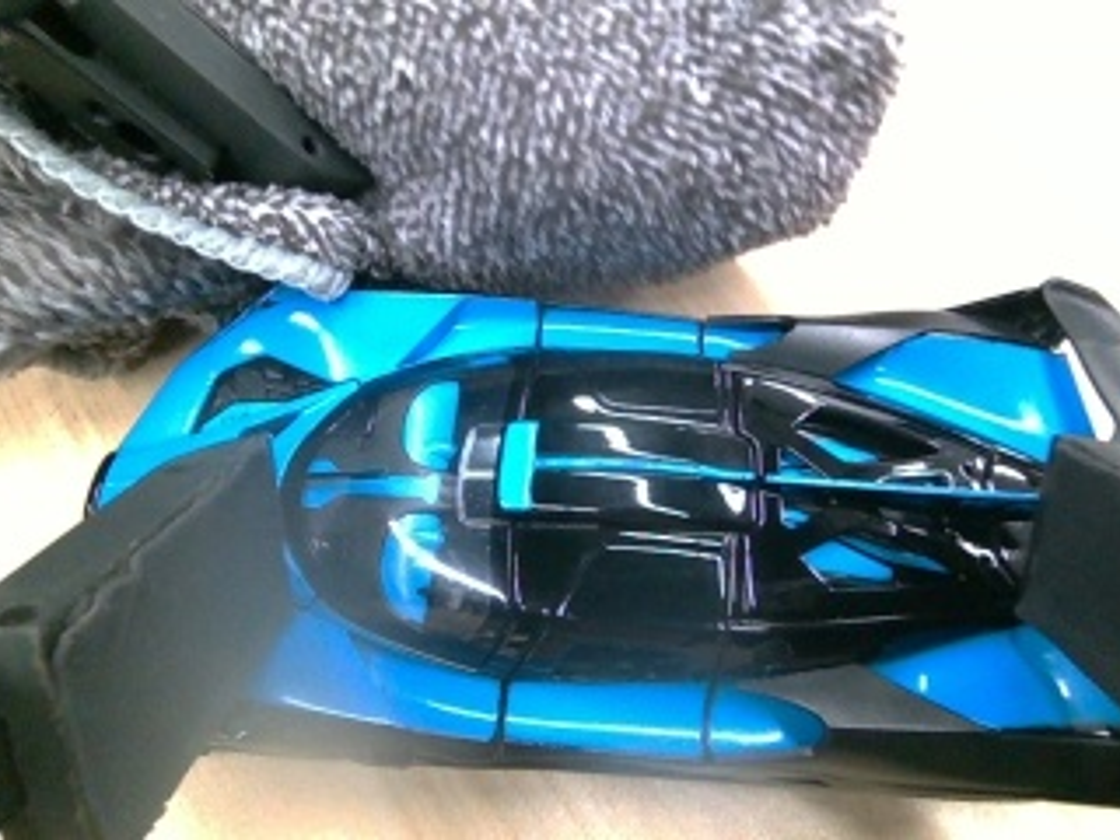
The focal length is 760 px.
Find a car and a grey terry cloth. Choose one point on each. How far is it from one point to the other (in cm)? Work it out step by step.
Car: pixel (659, 526), depth ≈ 8.9 cm
Grey terry cloth: pixel (596, 141), depth ≈ 10.0 cm
Difference in the image plane ≈ 5.0 cm
Depth difference = 10.0 - 8.9 = 1.1 cm
Total distance = √(difference in the image plane² + depth difference²) = √(5.0² + 1.1²) = 5.1 cm
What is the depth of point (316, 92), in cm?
10.0
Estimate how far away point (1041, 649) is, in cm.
8.8
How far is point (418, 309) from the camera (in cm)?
11.0
